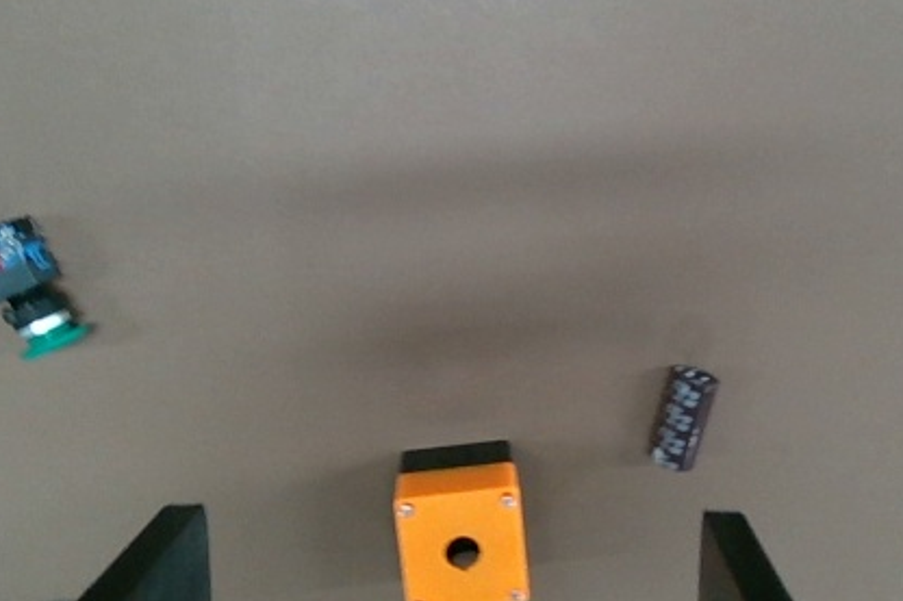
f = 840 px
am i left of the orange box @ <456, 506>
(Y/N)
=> N
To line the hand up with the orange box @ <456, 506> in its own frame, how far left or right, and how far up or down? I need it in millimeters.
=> 22 millimeters left / 142 millimeters down
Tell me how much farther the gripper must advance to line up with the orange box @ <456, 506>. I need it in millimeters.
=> approximately 315 millimeters
